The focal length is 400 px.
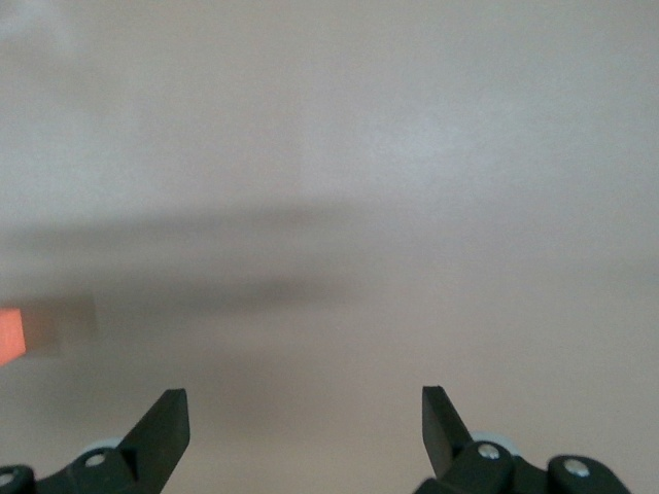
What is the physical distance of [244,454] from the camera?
0.547 meters

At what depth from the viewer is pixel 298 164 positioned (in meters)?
0.474

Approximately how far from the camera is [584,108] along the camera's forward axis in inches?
17.37

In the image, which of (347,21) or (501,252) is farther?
(501,252)

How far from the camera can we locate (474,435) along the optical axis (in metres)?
0.518

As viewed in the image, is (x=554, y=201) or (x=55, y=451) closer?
(x=554, y=201)

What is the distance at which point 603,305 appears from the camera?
1.566 ft

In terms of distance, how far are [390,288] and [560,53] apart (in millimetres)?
325

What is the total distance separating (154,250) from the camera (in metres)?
0.505

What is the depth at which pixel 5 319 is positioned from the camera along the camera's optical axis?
1.724 ft

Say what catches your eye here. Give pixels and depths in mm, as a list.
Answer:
- orange block [10,334]: 529 mm

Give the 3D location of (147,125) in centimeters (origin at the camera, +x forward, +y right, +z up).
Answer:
(47.9, -22.3, 15.0)

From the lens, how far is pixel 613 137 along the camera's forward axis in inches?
17.49

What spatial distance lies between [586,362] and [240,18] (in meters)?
0.586

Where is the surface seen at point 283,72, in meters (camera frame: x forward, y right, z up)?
(0.458, -0.056, 0.203)

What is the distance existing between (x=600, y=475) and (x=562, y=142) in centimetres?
44.4

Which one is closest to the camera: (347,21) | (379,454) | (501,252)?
(347,21)

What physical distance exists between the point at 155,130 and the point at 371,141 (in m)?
0.260
